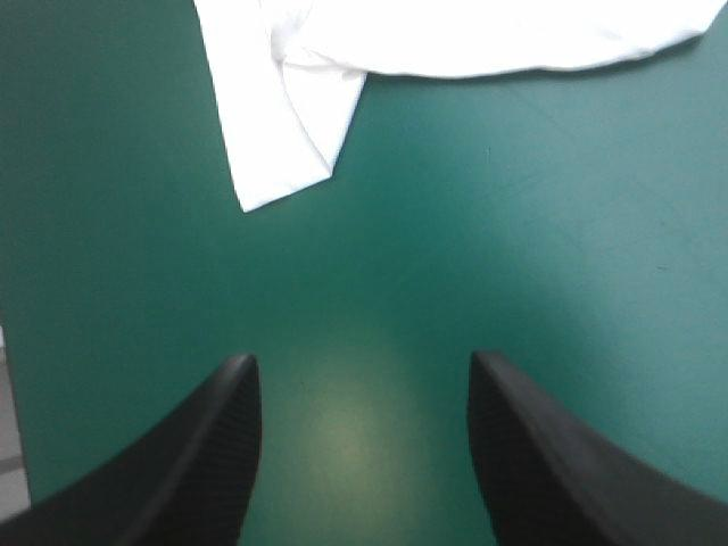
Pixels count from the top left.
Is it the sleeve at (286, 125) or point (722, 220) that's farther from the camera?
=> the sleeve at (286, 125)
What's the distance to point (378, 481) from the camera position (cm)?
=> 32.8cm
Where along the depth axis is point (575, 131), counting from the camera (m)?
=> 0.312m
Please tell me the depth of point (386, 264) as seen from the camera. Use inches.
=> 13.3in
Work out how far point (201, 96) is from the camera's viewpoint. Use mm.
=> 399mm
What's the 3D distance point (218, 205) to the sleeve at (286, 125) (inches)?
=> 2.8in
